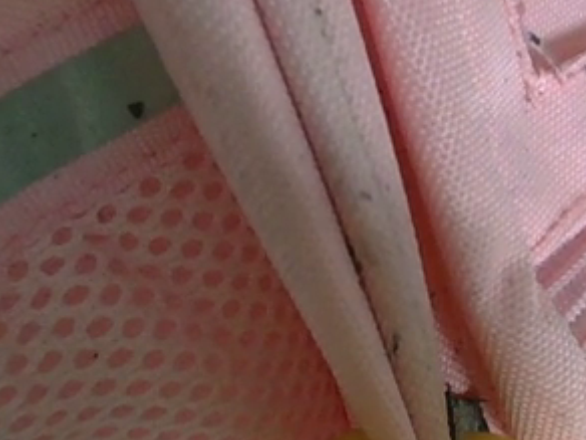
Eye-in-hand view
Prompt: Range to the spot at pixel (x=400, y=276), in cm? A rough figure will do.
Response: The camera is 7 cm from the spot at pixel (x=400, y=276).

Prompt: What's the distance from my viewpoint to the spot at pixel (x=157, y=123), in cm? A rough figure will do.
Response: 8 cm or so.

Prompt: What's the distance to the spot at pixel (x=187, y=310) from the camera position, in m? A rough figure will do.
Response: About 0.08 m from the camera.

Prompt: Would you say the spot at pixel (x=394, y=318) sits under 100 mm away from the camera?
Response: yes

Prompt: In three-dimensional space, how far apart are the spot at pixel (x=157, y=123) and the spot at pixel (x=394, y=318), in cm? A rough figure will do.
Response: Best guess: 3 cm.

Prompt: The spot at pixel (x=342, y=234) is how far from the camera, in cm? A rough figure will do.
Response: It's about 7 cm away.

